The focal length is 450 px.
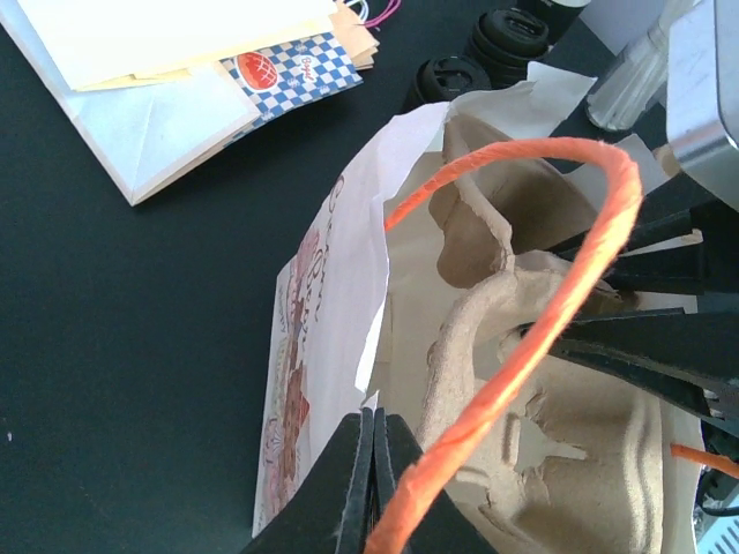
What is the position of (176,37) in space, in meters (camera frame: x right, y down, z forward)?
(-0.180, -0.224, 0.413)

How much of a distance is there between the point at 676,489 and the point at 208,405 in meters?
0.325

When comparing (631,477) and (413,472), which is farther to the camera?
(631,477)

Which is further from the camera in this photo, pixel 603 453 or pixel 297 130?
pixel 297 130

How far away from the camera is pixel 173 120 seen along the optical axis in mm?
426

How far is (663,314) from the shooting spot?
133 millimetres

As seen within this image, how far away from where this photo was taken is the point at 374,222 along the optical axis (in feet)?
0.505

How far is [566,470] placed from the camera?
18.3 cm

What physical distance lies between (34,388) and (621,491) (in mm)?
404

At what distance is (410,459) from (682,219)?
0.413 ft

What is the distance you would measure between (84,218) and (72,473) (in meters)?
0.217

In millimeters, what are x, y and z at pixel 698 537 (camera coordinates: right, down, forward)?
(301, 237, 413)

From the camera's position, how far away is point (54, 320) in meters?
0.374

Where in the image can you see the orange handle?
(543,323)

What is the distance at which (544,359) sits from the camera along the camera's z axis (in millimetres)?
188

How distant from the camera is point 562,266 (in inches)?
6.54

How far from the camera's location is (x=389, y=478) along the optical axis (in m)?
0.065

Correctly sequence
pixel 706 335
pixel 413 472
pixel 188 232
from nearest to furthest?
pixel 413 472 → pixel 706 335 → pixel 188 232
